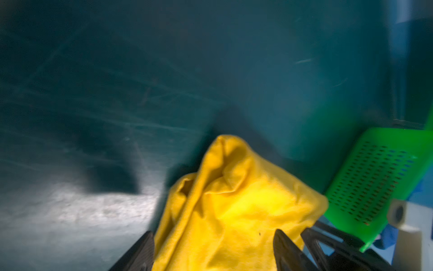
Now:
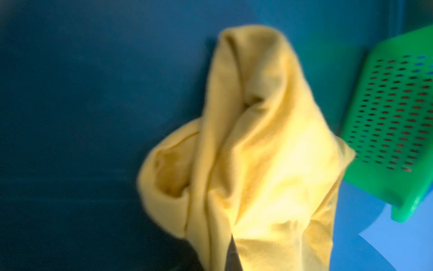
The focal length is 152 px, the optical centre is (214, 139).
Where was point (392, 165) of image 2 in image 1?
[358, 218]
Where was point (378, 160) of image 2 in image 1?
[350, 212]
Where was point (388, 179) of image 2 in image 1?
[354, 226]
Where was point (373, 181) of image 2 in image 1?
[344, 225]
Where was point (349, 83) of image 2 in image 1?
[342, 152]
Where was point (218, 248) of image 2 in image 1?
moved
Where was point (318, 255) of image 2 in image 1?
hidden
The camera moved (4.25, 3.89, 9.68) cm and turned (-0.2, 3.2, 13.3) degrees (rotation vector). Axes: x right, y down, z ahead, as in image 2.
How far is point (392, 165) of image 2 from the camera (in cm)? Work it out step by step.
Same point in image 1: (358, 218)
Lens distortion: small, but non-square pixels can throw off triangulation
Depth by eye ≈ 19.1 cm
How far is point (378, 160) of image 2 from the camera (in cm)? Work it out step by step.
Same point in image 1: (350, 212)
Lens distortion: small, but non-square pixels can throw off triangulation
Depth by eye ≈ 20.2 cm
